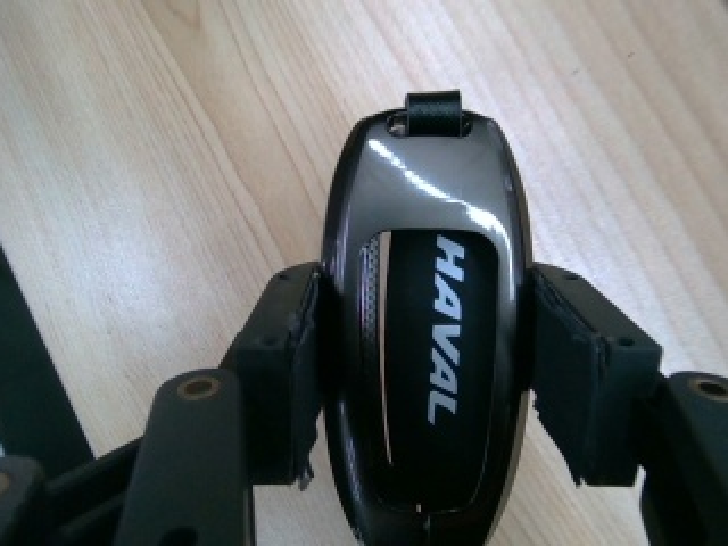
Is the spot at 123,253 or the HAVAL key fob near 424,331 the nearer one? Reply in plain English. The spot at 123,253 and the HAVAL key fob near 424,331 differ in depth, and the closer of them is the HAVAL key fob near 424,331.
Is the spot at 214,396 or the spot at 667,185 the nearer one? Reply in plain English. The spot at 214,396 and the spot at 667,185 differ in depth, and the closer of them is the spot at 214,396.
Is the spot at 681,167 or the spot at 23,123 the nearer one? Reply in plain English. The spot at 681,167 and the spot at 23,123 differ in depth, and the closer of them is the spot at 681,167.
Guess how far the spot at 269,237 is from the lens. Reply in plain English. The depth at the spot at 269,237 is 168 millimeters.
What's the spatial distance between the HAVAL key fob near 424,331 and the spot at 681,167? Reply in plain English. A straight line from the HAVAL key fob near 424,331 to the spot at 681,167 would be 121 millimeters long.
What's the distance to the spot at 410,89 from the camera position? Reply in plain English. The spot at 410,89 sits 165 millimeters from the camera.
